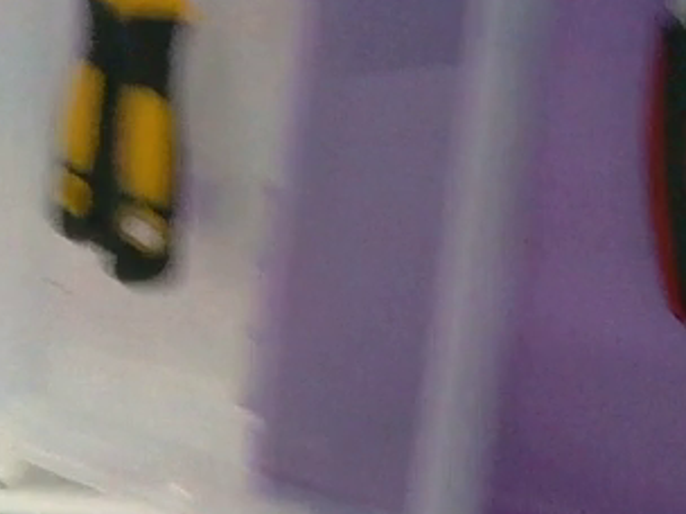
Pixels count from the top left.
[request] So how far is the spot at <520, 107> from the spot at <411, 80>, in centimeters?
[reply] 3.5 centimeters
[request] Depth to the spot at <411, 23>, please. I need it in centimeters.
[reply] 25.1 centimeters
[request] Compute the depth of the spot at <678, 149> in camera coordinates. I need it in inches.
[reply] 7.4 inches
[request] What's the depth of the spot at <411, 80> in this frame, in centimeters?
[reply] 25.0 centimeters
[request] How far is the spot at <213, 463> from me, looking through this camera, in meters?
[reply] 0.289 meters
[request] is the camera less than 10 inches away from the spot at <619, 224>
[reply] Yes
